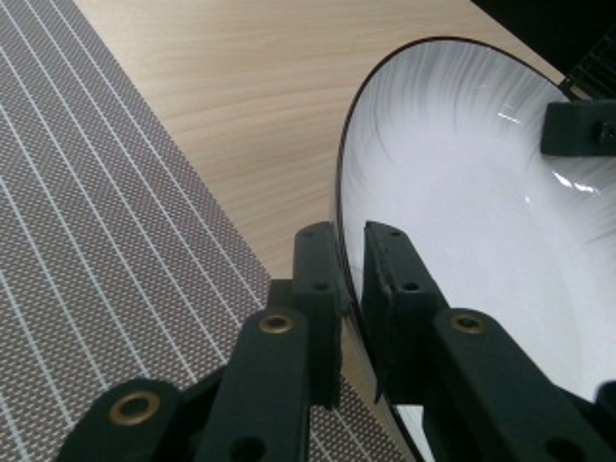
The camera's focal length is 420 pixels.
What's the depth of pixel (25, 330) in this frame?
0.141 meters
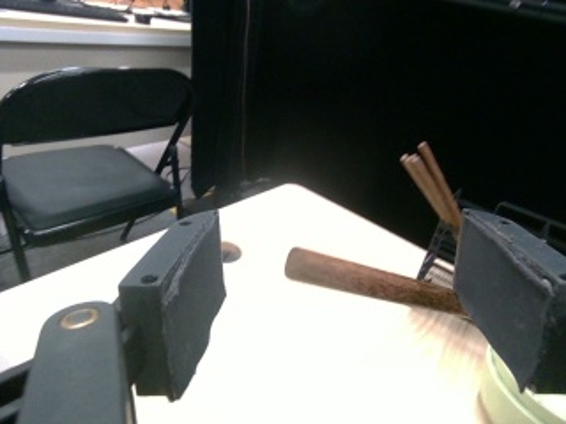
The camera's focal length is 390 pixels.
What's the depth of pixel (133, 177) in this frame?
1.111 meters
